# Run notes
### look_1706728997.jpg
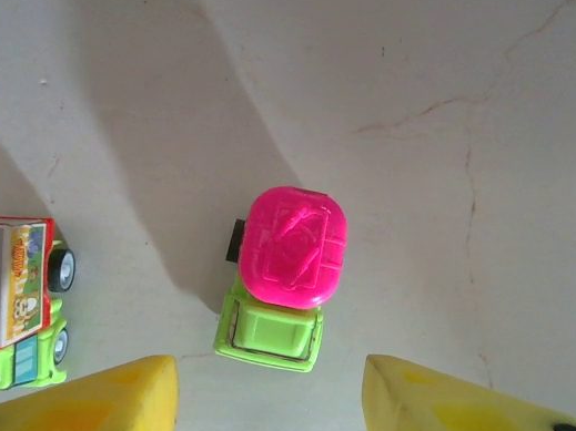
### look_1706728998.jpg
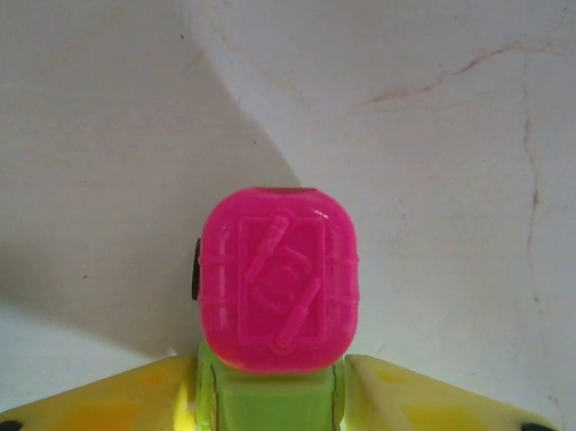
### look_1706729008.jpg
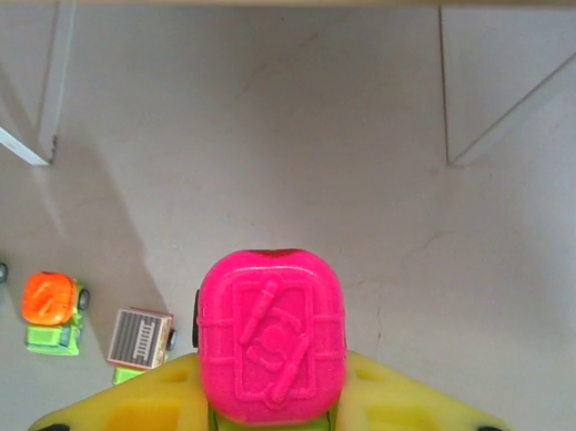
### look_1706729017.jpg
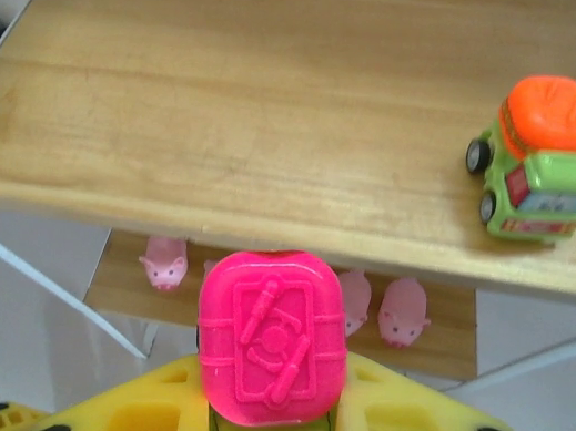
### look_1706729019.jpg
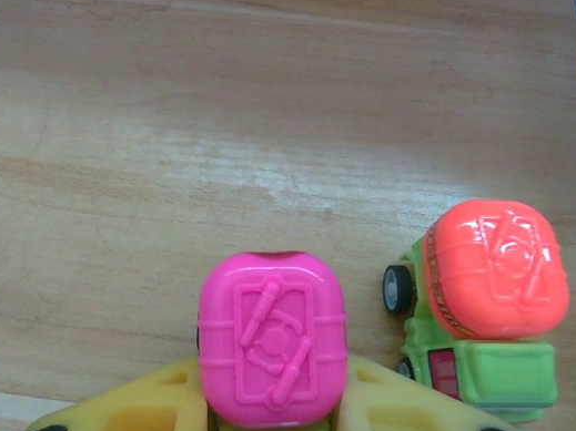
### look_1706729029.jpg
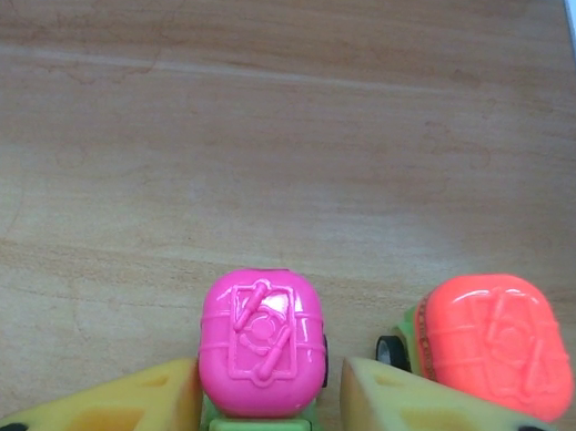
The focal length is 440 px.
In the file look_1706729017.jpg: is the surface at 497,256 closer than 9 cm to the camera no
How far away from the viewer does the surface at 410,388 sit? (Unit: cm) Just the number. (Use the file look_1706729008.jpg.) 7.5
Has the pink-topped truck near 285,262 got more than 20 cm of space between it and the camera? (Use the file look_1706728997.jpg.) no
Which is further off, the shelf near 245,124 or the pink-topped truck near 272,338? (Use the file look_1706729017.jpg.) shelf
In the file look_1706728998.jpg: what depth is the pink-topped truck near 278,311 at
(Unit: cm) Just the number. 6.4
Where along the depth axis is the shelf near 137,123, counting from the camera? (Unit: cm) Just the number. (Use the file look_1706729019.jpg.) 13.7
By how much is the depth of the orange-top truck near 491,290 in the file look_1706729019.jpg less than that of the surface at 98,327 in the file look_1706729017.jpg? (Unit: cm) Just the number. 38.3
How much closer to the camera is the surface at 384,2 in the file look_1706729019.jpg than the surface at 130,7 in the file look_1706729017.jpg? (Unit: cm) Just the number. 5.6
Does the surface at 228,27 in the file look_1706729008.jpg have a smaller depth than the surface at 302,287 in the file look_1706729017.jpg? no
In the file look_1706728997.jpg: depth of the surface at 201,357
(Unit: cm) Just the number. 13.4
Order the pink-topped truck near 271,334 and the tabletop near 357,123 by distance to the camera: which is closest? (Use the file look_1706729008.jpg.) pink-topped truck
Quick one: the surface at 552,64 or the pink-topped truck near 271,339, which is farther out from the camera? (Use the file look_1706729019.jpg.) surface at 552,64
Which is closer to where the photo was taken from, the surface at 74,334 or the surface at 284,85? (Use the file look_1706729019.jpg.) surface at 74,334
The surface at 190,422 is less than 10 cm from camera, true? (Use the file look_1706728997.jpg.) no
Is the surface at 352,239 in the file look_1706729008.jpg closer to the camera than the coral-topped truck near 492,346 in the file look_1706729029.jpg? no
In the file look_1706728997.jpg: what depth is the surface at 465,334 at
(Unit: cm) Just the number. 14.1
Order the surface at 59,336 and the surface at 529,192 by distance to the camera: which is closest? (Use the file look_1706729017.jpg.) surface at 529,192
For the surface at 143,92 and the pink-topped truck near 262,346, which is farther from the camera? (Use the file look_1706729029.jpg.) surface at 143,92
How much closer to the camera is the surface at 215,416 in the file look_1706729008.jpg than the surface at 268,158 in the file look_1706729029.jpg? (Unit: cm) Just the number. 6.9
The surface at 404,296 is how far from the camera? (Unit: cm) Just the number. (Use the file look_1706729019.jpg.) 11.3
